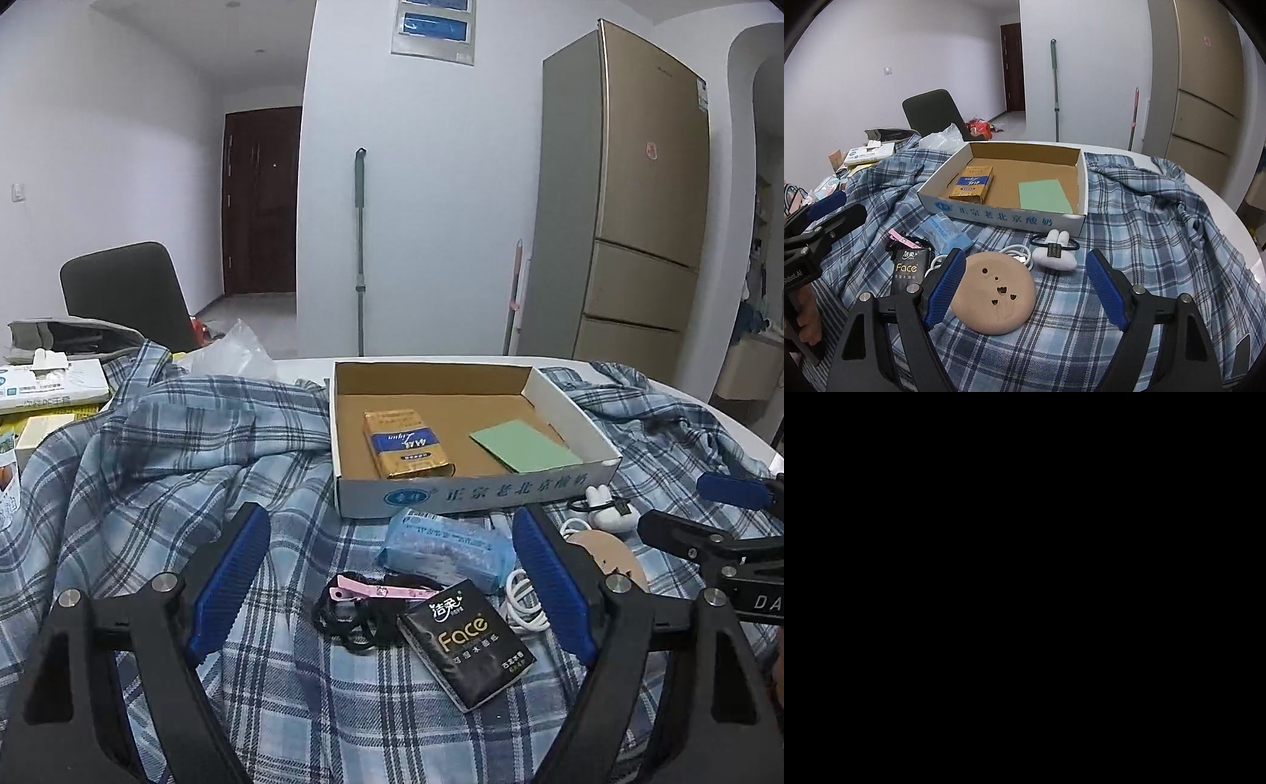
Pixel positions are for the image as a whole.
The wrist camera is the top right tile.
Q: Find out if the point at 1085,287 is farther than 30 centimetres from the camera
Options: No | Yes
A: No
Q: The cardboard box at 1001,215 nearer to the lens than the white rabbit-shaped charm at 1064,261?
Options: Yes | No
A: No
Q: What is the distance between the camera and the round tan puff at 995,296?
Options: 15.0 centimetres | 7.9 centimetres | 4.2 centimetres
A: 15.0 centimetres
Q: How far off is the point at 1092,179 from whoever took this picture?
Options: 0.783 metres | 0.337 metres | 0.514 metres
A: 0.337 metres
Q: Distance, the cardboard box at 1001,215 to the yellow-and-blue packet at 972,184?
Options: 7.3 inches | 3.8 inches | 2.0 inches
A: 3.8 inches
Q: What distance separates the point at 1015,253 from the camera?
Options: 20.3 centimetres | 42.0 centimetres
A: 20.3 centimetres
